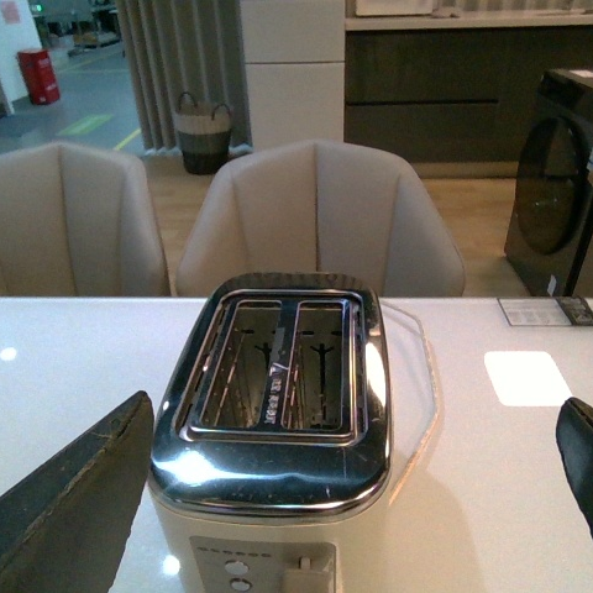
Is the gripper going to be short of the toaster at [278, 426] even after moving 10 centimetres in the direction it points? yes
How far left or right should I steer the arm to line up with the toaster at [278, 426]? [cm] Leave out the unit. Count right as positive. -3.0
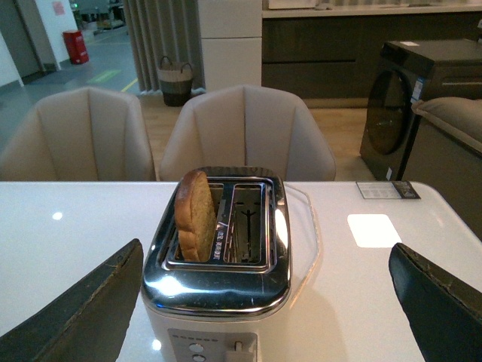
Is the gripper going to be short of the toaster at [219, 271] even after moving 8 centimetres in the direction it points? yes
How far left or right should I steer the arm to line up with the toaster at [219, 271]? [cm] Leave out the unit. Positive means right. -2.9
